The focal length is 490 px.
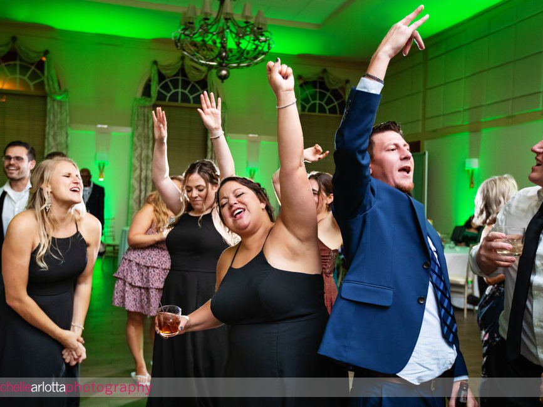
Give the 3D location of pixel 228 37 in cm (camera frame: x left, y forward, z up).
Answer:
(97, 1116, 379)

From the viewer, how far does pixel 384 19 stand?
939 cm

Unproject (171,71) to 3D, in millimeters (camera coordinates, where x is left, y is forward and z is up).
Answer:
(2329, 11316, 3063)

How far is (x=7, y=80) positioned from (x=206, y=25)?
22.2ft

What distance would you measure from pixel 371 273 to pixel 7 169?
3.00m

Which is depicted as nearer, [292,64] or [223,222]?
[223,222]

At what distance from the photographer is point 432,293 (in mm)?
1516

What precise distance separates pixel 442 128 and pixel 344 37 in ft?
9.50

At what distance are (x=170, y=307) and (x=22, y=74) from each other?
418 inches

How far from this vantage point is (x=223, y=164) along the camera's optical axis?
267 centimetres

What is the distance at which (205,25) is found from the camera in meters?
5.98

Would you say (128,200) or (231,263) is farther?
(128,200)

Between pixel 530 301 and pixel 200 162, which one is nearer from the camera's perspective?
pixel 530 301

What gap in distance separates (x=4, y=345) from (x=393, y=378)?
1772 mm

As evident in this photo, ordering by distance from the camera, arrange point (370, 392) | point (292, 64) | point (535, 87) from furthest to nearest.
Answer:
1. point (292, 64)
2. point (535, 87)
3. point (370, 392)

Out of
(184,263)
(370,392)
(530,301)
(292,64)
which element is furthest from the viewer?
(292,64)

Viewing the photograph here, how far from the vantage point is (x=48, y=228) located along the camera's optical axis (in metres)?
2.27

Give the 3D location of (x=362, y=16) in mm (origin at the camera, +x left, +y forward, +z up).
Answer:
(-1731, 9316, 3543)

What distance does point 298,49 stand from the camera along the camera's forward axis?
11870mm

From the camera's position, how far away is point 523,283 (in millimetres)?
1683

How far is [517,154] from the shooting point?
28.0 ft

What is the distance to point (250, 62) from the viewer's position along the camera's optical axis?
6.58 metres

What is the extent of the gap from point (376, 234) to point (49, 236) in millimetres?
1572
